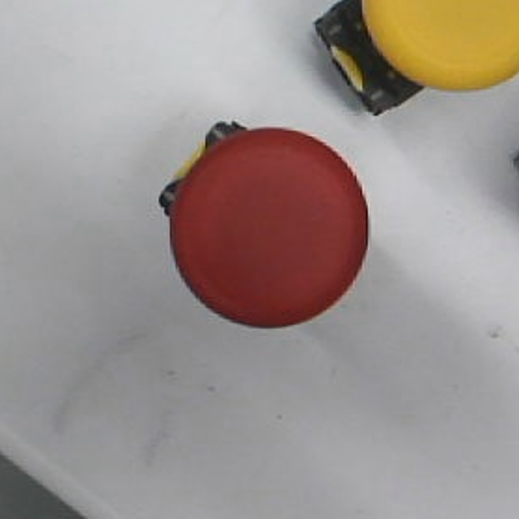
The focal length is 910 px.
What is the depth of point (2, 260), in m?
0.243
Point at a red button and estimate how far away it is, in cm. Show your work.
Location: (267, 215)
Edges: (170, 227), (366, 227)
Size in pixels = 366 - 170 = 196 px
Real size: about 3.7 cm
Distance = focal length * real size / size in pixels = 910 * 3.7 / 196 = 17.2 cm
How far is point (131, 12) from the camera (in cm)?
24.5
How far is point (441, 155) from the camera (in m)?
0.252
